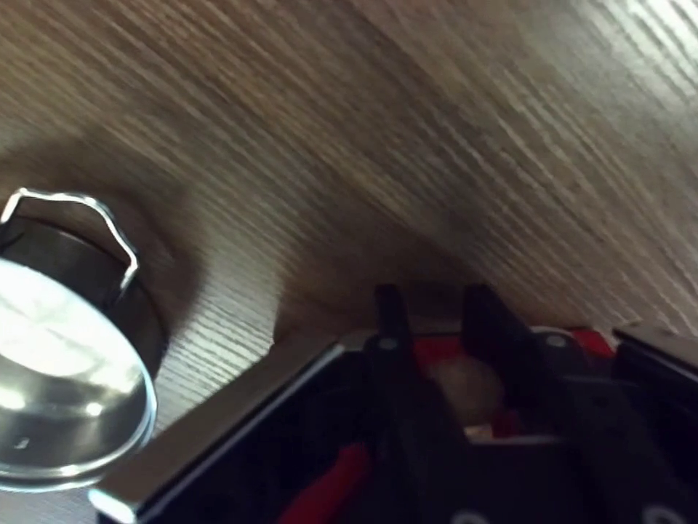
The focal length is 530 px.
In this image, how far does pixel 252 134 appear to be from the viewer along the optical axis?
15.7 centimetres

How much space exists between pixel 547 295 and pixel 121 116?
147mm

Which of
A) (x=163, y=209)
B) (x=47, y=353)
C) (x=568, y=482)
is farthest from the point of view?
(x=47, y=353)

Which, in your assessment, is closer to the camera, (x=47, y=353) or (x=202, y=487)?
(x=202, y=487)

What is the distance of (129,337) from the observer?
0.159 meters

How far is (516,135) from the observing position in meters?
0.155

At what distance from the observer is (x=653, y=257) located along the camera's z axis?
0.174 m

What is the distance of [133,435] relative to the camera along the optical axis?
17.9 cm

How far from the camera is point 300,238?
17.4 cm

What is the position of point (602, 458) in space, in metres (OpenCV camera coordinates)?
(0.040, 0.031, 0.083)

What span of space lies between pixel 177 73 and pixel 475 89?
0.272 feet

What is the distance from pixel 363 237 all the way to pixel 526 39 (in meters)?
0.074

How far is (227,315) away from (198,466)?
0.103 meters

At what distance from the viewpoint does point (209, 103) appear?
152 mm

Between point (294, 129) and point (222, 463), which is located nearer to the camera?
point (222, 463)

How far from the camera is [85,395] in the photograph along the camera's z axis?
207 mm

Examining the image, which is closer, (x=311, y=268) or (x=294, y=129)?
(x=294, y=129)

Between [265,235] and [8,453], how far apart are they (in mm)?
126

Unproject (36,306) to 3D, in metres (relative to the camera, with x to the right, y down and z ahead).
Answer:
(-0.109, 0.016, 0.187)

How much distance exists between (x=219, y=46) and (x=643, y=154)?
0.411ft

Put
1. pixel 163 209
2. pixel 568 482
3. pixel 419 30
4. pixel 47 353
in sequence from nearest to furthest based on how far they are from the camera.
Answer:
1. pixel 568 482
2. pixel 419 30
3. pixel 163 209
4. pixel 47 353

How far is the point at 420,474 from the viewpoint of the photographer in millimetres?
80

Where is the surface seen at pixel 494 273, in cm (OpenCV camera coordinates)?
(4.9, 0.4, 17.9)
